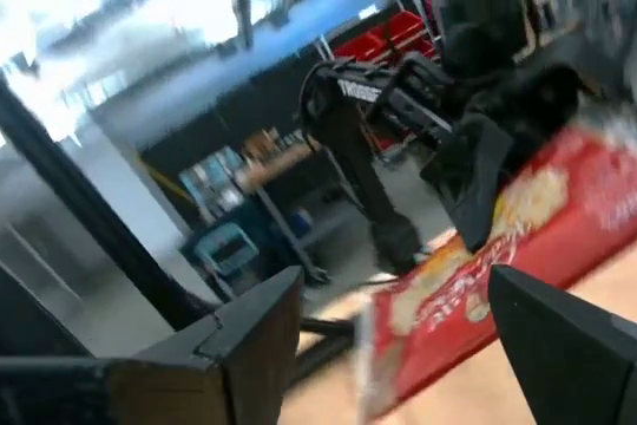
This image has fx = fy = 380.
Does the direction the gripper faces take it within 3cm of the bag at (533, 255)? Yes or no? No.
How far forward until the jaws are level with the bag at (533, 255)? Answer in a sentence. Looking down the gripper's axis, the fingertips are behind the bag at (533, 255) by 4.2cm.
